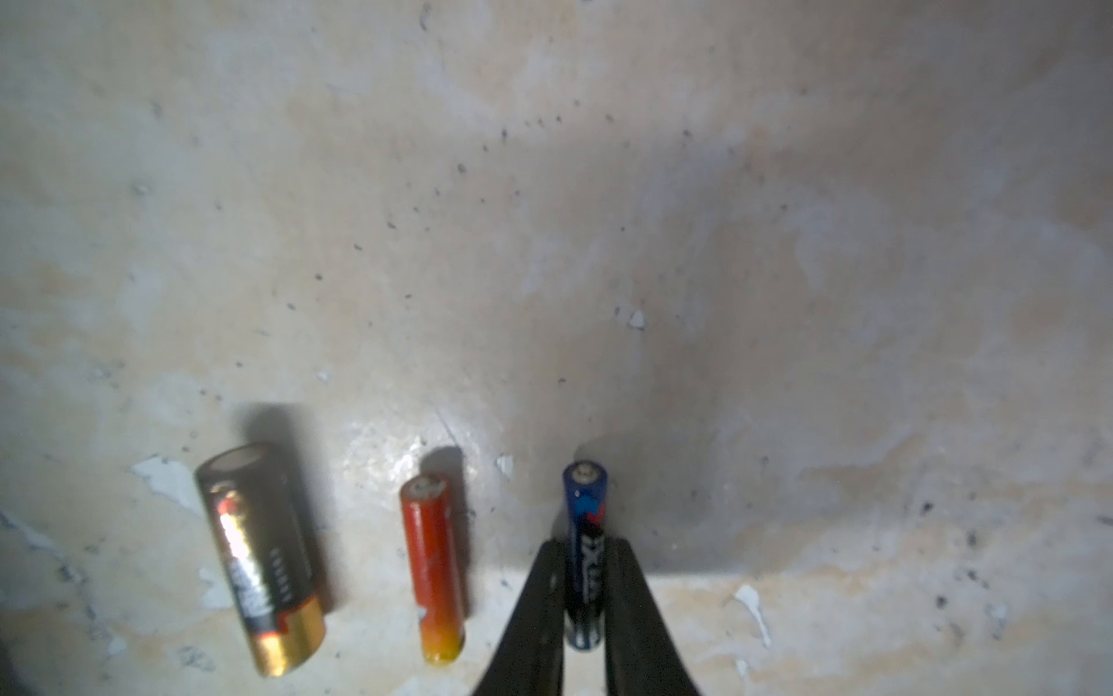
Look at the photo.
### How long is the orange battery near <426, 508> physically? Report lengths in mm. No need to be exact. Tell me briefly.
End to end, the orange battery near <426, 508> spans about 43mm.

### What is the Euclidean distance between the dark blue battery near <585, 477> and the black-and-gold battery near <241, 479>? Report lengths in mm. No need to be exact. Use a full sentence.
Going straight from the dark blue battery near <585, 477> to the black-and-gold battery near <241, 479> covers 69mm.

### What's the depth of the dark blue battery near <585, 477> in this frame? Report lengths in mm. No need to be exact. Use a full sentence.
From the lens, the dark blue battery near <585, 477> is about 85mm away.

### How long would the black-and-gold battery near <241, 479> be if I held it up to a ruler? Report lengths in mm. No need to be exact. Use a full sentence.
At full length, the black-and-gold battery near <241, 479> measures close to 49mm.

